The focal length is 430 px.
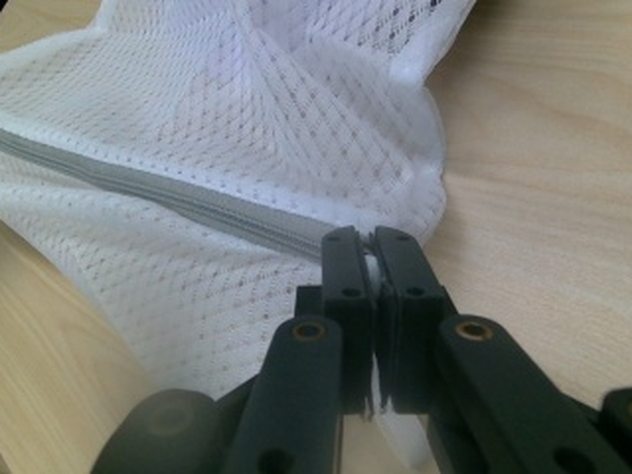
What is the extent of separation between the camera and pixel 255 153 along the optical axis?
0.627ft

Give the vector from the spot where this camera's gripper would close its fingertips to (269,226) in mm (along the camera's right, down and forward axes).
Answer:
(-29, -10, 49)

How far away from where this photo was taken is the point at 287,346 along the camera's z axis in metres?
0.065

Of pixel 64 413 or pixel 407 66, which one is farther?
pixel 64 413

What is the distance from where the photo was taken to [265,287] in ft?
0.533

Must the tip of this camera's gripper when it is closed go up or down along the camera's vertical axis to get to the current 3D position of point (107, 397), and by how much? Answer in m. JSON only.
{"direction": "down", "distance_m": 0.077}

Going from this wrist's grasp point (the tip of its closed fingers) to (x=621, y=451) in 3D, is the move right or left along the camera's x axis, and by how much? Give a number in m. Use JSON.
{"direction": "right", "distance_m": 0.025}

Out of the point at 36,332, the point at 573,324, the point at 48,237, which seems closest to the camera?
the point at 573,324

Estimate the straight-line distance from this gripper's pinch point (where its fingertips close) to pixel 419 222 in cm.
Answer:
5.3

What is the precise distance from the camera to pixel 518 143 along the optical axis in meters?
0.160

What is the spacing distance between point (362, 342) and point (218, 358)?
10.5cm

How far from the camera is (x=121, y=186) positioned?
19.9 cm

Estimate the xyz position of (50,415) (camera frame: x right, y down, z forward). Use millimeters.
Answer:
(-148, 100, 241)

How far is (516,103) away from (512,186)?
1.38 inches

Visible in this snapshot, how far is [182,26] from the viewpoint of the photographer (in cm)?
26.8

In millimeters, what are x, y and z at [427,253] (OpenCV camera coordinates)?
(43, 6, 164)

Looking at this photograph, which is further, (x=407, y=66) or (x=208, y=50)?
(x=208, y=50)

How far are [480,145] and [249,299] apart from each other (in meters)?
0.108

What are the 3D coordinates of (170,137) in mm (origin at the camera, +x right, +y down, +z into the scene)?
(-73, -50, 217)

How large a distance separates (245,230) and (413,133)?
0.243ft

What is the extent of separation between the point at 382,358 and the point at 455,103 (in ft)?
0.440

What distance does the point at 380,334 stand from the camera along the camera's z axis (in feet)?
0.268

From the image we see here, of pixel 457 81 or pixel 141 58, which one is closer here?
pixel 457 81

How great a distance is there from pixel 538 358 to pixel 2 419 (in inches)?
11.64

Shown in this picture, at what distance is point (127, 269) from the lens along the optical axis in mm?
190

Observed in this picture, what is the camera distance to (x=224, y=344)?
16.5 cm

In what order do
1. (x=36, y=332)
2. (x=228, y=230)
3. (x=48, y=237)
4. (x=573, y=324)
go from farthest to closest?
(x=36, y=332) → (x=48, y=237) → (x=228, y=230) → (x=573, y=324)
